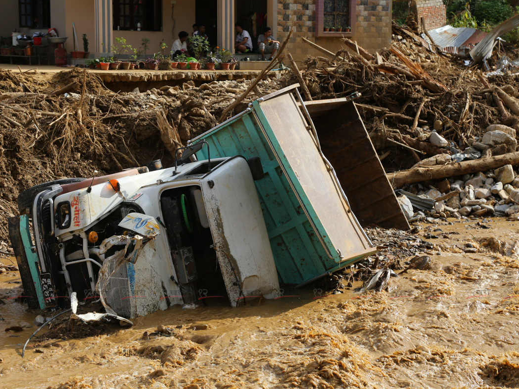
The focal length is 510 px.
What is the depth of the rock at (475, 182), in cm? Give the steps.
Edge pixels: (465, 185), (481, 178)
Real span ≈ 35.3 cm
Span in pixels = √((481 - 465)² + (185 - 178)²) = 17 px
Depth = focal length · real span / span in pixels = 510 · 35.3 / 17 = 1059.0 cm
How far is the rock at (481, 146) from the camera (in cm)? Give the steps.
Edge pixels: (473, 141), (490, 148)
Real span ≈ 37.2 cm
Span in pixels = √((490 - 473)² + (148 - 141)²) = 18 px
Depth = focal length · real span / span in pixels = 510 · 37.2 / 18 = 1054.0 cm
